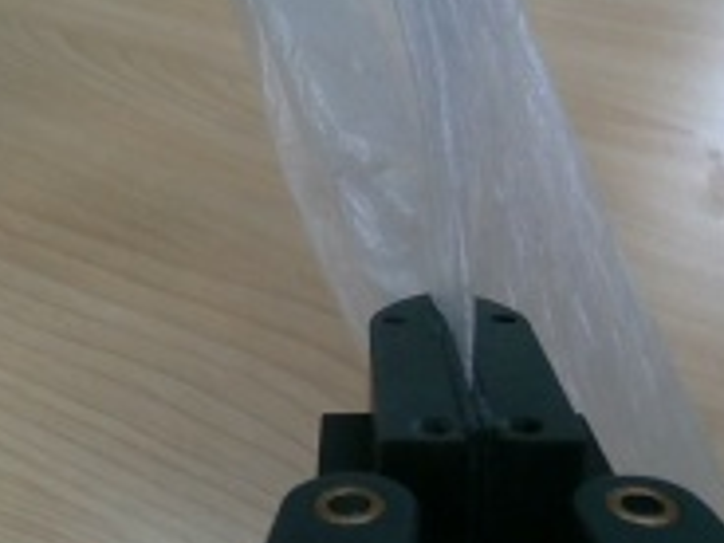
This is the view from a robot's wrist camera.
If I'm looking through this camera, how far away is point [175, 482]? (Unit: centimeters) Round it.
~21cm
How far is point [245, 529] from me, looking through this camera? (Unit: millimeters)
~196mm
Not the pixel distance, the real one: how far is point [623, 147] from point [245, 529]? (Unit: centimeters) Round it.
~20cm
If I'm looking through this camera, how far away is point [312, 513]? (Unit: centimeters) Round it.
~7cm
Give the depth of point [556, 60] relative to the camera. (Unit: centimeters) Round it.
~36cm
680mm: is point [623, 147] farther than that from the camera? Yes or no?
No
